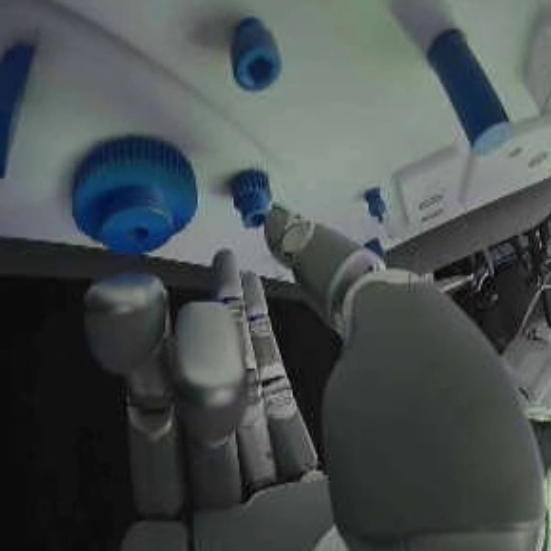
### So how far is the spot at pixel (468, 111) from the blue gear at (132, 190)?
Close to 138 mm.

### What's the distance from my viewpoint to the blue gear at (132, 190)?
Roughly 109 mm.

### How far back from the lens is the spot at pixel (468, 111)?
It's about 69 mm away.

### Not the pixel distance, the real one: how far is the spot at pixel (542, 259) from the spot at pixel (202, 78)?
About 884 mm, straight-line.

